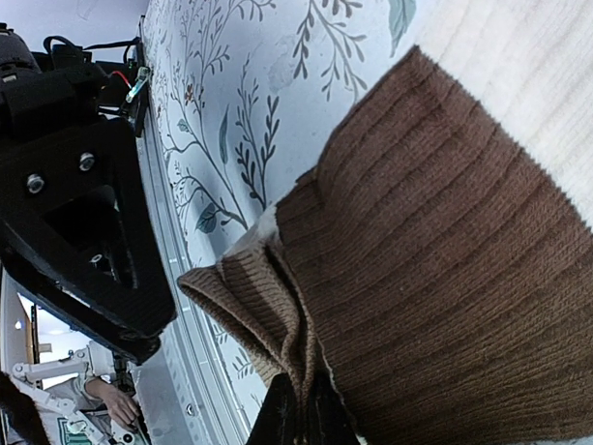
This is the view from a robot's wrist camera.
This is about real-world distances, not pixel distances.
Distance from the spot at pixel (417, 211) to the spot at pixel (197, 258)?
14.8 cm.
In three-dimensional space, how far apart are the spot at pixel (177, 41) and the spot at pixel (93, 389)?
94.0 cm.
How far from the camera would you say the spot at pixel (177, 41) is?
23.8 cm.
